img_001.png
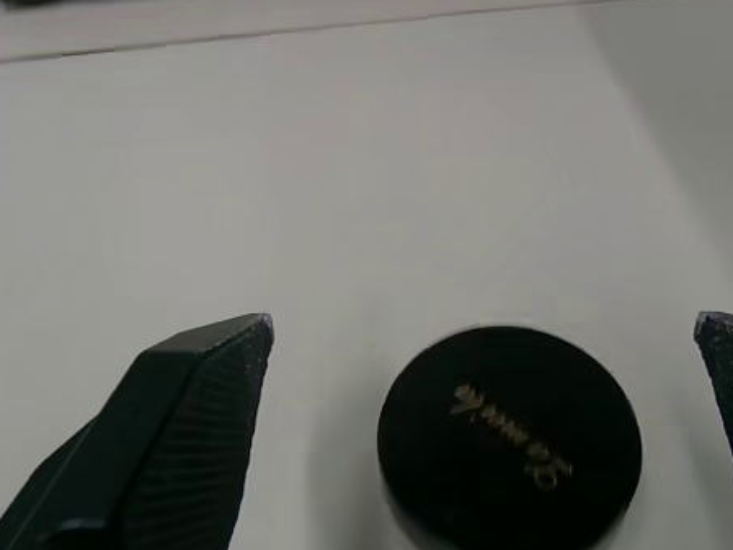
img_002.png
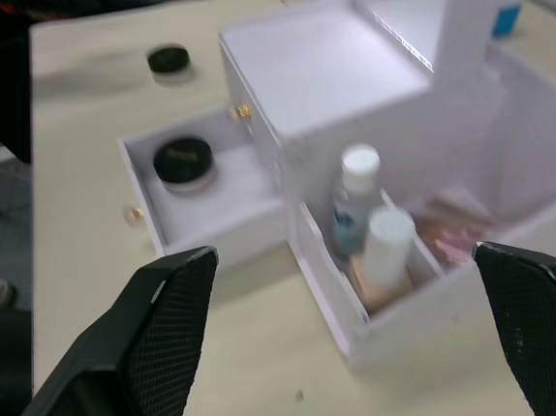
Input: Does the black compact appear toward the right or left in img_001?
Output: Right.
